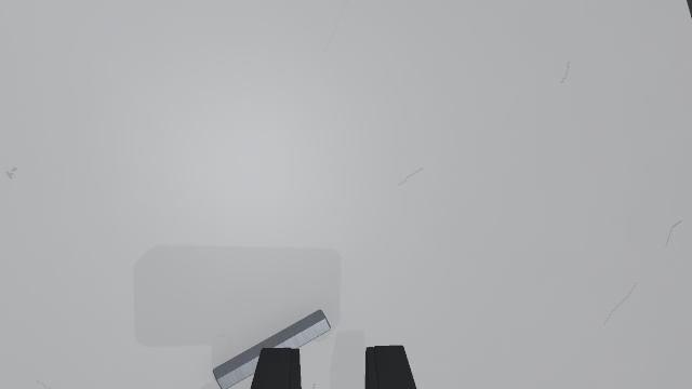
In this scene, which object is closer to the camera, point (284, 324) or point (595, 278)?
point (284, 324)

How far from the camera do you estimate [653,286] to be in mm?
250

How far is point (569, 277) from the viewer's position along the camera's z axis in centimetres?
23.4

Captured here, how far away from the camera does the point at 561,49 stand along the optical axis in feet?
0.710

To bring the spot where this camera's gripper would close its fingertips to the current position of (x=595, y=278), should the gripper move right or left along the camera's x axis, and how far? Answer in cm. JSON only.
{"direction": "right", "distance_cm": 11.1}

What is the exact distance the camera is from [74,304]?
17.3 centimetres

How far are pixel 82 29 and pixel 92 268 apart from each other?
0.072m

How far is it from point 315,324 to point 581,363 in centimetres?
12.8

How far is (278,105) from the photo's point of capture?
0.184 meters

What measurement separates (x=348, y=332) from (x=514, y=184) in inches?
3.40

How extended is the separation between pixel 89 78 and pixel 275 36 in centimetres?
5.8

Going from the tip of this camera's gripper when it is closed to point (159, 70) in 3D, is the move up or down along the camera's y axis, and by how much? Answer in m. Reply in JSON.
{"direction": "up", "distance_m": 0.085}

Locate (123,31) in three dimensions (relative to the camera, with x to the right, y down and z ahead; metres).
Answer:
(-0.067, -0.049, 0.166)

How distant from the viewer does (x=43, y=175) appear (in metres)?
0.165

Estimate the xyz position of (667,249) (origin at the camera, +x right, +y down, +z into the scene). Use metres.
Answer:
(0.145, 0.025, 0.250)

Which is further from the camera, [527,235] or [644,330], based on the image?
[644,330]

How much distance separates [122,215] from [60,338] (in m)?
0.043

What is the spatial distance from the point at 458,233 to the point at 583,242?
60 millimetres

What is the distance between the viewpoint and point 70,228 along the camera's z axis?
0.170m

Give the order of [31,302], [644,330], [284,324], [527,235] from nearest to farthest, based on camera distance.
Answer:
1. [31,302]
2. [284,324]
3. [527,235]
4. [644,330]

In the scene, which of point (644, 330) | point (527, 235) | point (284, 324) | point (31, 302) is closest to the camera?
point (31, 302)

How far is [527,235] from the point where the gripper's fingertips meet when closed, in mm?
111

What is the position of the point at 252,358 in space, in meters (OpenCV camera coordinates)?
(-0.031, 0.055, 0.186)

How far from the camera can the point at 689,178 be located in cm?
24.8

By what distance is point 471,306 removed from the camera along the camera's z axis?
221 mm

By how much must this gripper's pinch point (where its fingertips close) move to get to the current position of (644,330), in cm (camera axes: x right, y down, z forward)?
(14.0, 1.4, 10.2)
